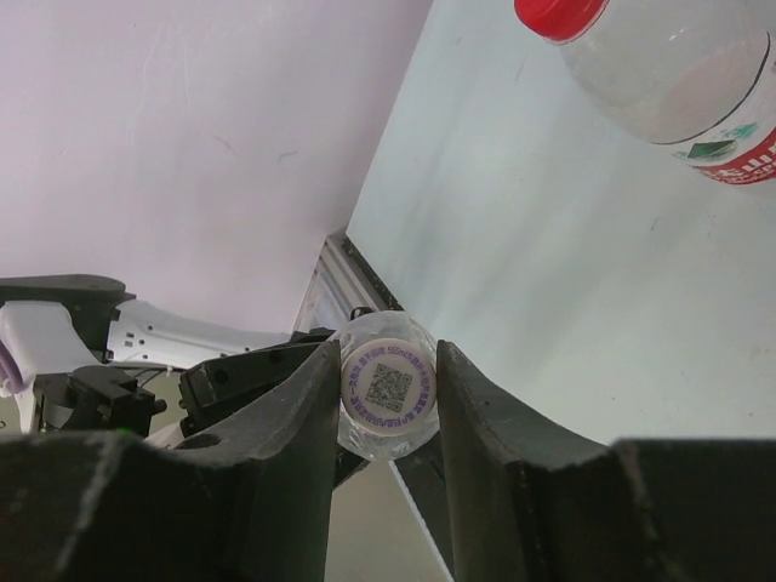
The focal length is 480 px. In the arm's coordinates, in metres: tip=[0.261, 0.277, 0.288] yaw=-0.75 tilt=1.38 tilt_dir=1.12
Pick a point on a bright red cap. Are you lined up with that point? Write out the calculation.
Bright red cap: pixel (559, 21)
Going straight down, the gripper lands at: (758, 398)
Gap right in the image: about 0.048 m, ignoring height (the point only appears left of the landing spot because of the viewpoint)
Gap up in the image: about 0.119 m
Image right, in the arm's axes = (cos(yaw), sin(yaw)) = (cos(-0.75), sin(-0.75)) = (0.732, -0.682)
Image up, in the arm's axes = (-sin(yaw), cos(yaw)) = (0.682, 0.732)
Move = gap right * image right + gap up * image up = 0.048 * (0.732, -0.682) + 0.119 * (0.682, 0.732) = (0.116, 0.054) m
Goal = tip + move = (0.261, 0.277) + (0.116, 0.054) = (0.377, 0.331) m
Distance to move = sqrt(0.116^2 + 0.054^2) = 0.128 m
Lined up (within 0.02 m)? 0.128 >= 0.02, so no
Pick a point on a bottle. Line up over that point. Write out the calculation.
Bottle: pixel (680, 72)
Going straight down, the gripper lands at: (758, 398)
Gap right in the image: about 0.061 m, ignoring height (the point only appears left of the landing spot because of the viewpoint)
Gap up in the image: about 0.115 m
Image right, in the arm's axes = (cos(yaw), sin(yaw)) = (cos(-0.75), sin(-0.75)) = (0.732, -0.682)
Image up, in the arm's axes = (-sin(yaw), cos(yaw)) = (0.682, 0.732)
Move = gap right * image right + gap up * image up = 0.061 * (0.732, -0.682) + 0.115 * (0.682, 0.732) = (0.123, 0.043) m
Goal = tip + move = (0.261, 0.277) + (0.123, 0.043) = (0.384, 0.320) m
Distance to move = sqrt(0.123^2 + 0.043^2) = 0.130 m
Lined up already (within 0.02 m)? 0.130 >= 0.02, so no
